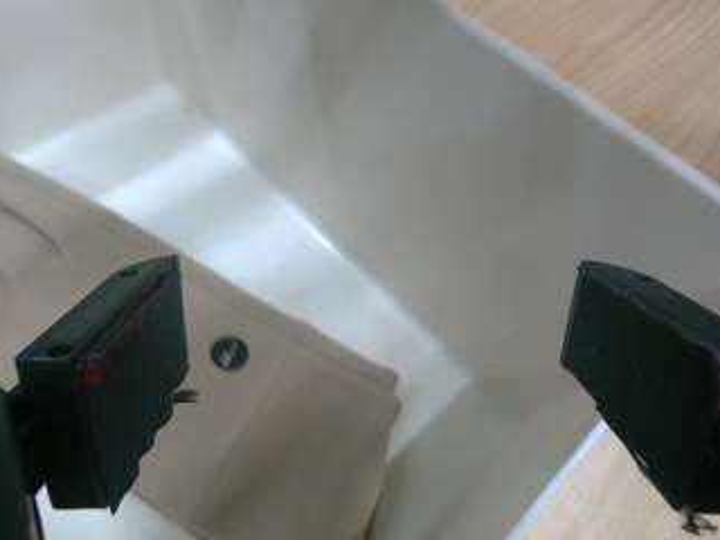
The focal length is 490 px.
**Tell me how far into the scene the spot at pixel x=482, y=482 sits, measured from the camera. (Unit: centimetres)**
19.7 cm

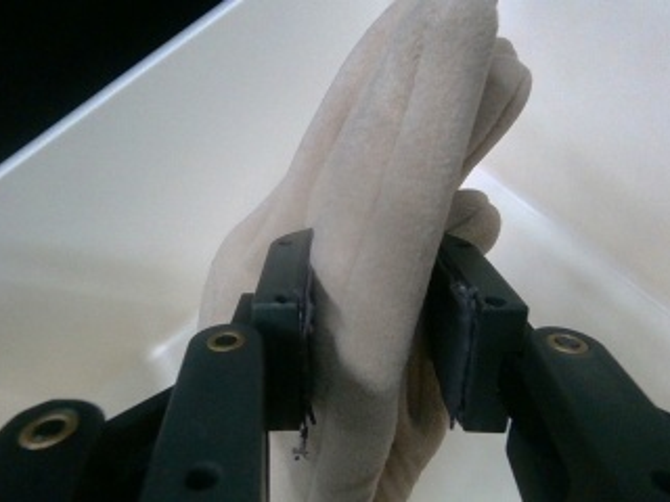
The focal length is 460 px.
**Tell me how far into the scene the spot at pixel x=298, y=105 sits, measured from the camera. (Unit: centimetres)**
20.8 cm

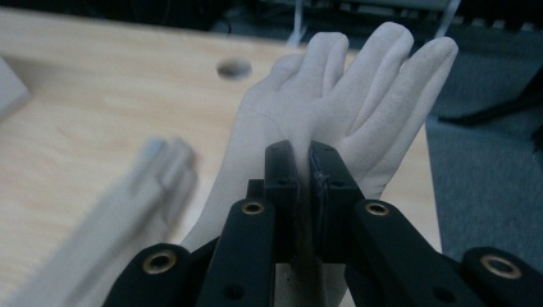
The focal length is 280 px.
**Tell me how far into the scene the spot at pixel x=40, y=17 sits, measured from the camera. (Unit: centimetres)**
51.2 cm

